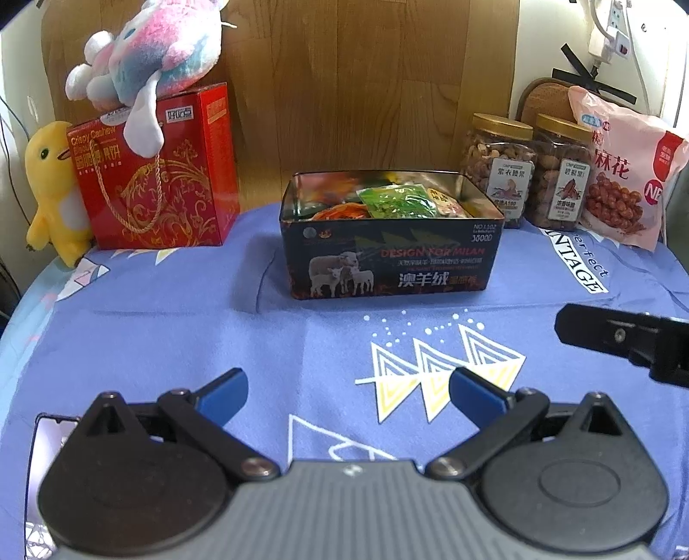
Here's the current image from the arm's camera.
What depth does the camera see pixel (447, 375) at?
about 24.7 cm
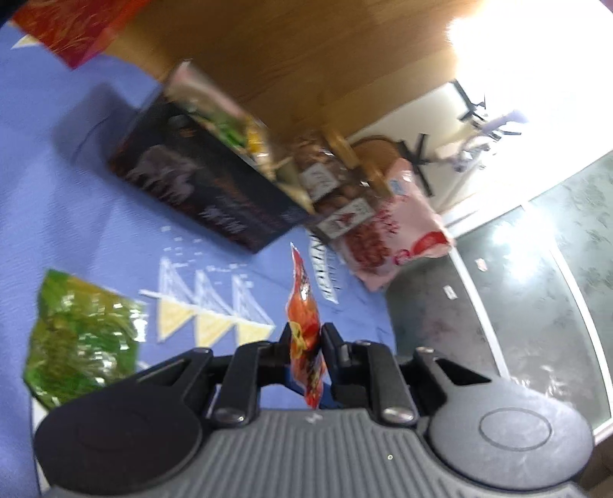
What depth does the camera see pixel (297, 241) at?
about 46.1 cm
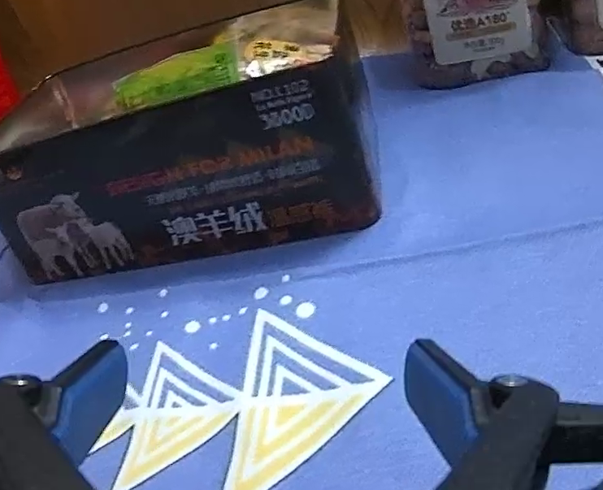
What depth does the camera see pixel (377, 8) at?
about 45.3 cm
